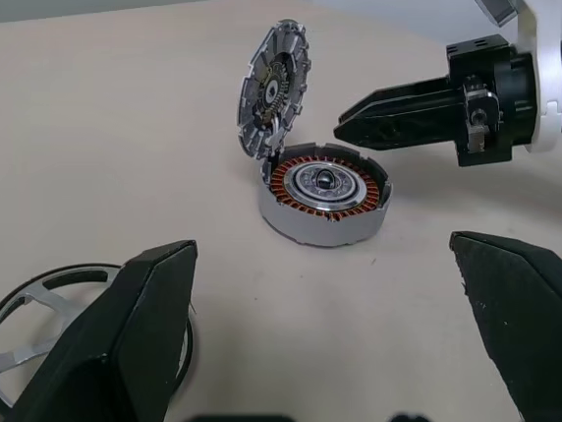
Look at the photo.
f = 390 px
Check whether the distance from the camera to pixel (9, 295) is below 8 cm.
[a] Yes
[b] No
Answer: b
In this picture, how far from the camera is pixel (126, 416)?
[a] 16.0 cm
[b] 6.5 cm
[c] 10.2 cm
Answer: b
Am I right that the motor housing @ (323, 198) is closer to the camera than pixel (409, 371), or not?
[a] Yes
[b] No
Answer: b
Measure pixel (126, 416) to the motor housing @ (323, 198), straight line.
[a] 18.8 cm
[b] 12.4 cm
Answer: a
